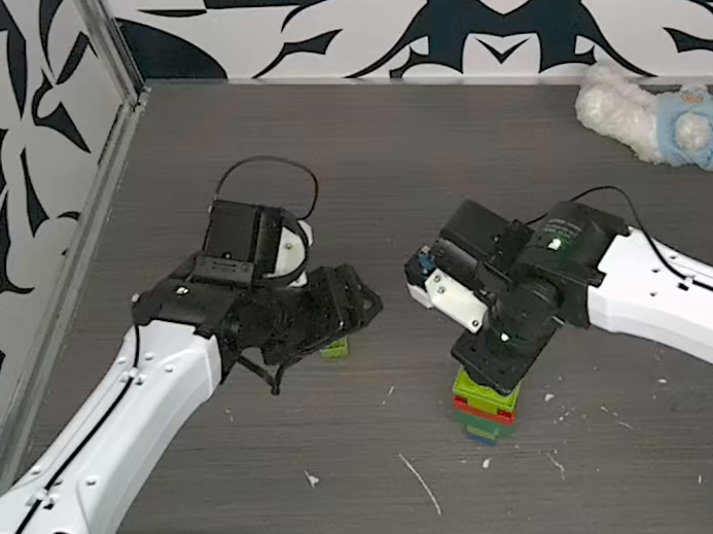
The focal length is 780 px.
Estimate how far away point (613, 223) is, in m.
0.57
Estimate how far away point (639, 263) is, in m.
0.54
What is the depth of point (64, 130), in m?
1.09
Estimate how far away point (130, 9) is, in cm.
115.6
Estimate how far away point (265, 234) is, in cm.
68.0
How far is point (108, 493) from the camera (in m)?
0.46
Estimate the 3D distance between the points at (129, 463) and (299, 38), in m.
0.81
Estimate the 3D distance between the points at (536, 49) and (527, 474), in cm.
64.0
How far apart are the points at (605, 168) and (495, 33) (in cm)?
27.2
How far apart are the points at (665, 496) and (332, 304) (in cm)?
42.4
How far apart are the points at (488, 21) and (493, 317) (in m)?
0.60
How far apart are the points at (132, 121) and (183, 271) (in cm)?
66.1
